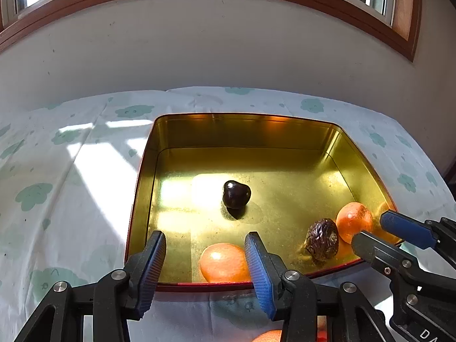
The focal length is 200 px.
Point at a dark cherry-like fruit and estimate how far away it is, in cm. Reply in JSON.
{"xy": [236, 194], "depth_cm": 18.0}
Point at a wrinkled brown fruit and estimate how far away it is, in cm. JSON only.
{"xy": [322, 239], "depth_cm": 14.0}
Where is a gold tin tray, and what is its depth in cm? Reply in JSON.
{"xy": [236, 131], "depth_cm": 23.4}
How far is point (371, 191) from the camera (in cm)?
16.8
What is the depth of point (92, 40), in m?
0.367
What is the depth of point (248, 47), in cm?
41.5
